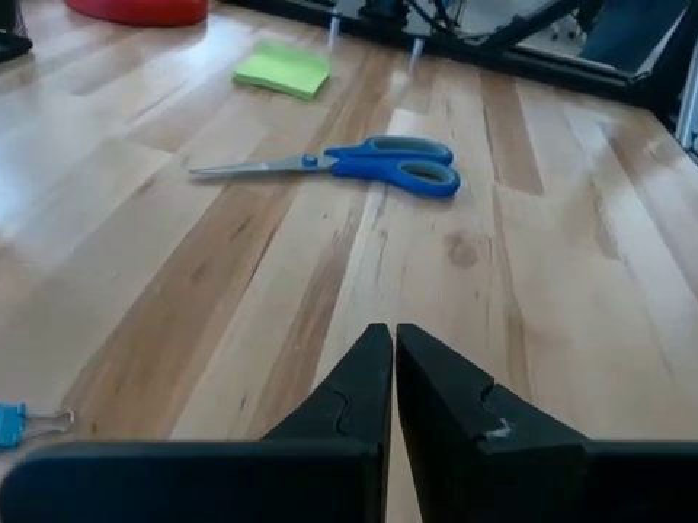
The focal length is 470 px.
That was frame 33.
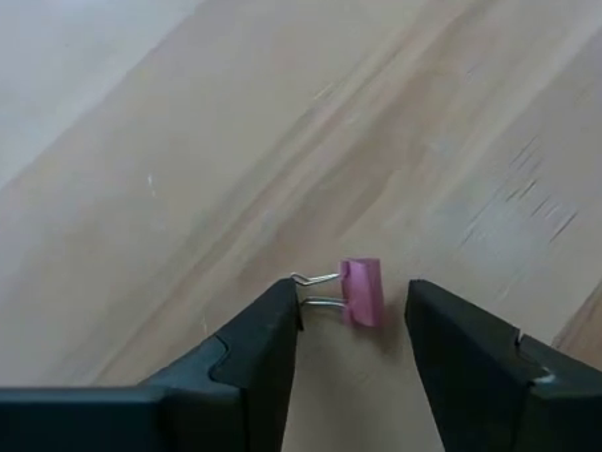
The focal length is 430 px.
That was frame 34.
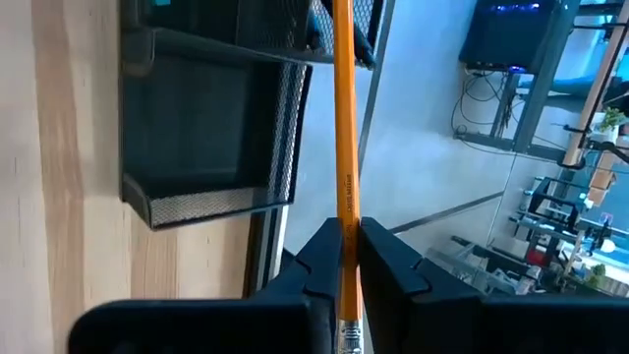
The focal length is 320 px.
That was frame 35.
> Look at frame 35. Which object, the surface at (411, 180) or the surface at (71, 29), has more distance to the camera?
the surface at (411, 180)
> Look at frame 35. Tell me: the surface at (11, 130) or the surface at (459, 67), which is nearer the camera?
the surface at (11, 130)
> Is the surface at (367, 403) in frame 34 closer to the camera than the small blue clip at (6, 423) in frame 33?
yes
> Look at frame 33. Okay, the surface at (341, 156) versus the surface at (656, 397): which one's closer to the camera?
the surface at (656, 397)
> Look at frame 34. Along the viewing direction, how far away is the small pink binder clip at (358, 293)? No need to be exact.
100 mm
